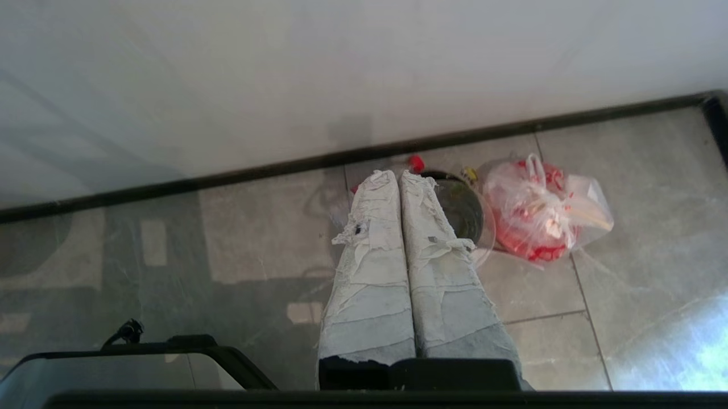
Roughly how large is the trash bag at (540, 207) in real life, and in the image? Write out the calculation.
Actual span ≈ 18.9 cm
Opposite edges: (494, 222), (600, 189)
Span in the image = √((600 − 494)² + (222 − 189)²) = 111 px
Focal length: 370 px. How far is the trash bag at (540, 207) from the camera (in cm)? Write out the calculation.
Depth = focal length × actual span ÷ span in the image = 370 × 18.9 ÷ 111 = 63.0 cm
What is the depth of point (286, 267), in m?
0.723
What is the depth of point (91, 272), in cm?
74.0
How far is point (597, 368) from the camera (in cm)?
64.1
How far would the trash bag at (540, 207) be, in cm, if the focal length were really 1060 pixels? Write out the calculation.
Depth = focal length × actual span ÷ span in the image = 1060 × 18.9 ÷ 111 = 180.5 cm
